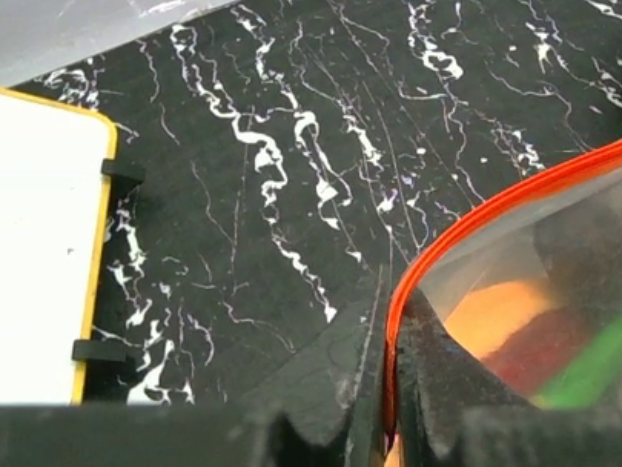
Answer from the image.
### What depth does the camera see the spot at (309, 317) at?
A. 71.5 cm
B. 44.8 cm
B.

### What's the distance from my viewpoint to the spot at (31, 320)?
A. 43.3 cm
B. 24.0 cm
A.

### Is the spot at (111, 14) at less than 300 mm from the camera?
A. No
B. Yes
A.

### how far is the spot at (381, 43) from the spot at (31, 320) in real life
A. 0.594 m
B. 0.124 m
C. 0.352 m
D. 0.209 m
C.

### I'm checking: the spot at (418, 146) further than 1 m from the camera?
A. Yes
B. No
B.

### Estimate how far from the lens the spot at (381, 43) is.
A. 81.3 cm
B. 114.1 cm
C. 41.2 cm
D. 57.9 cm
D.

